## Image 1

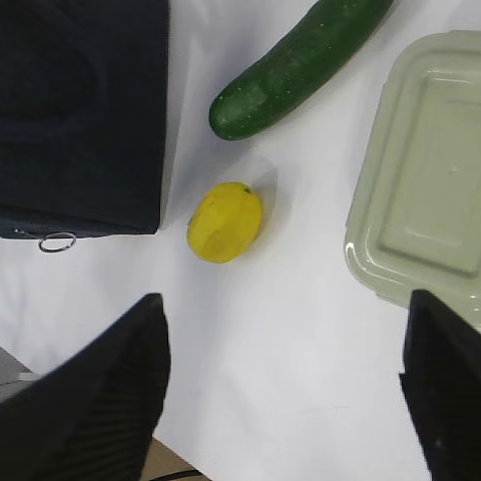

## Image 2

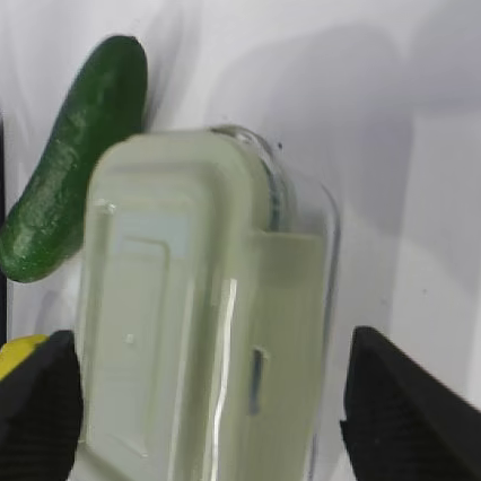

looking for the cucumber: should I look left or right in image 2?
left

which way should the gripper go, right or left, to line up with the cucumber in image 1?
right

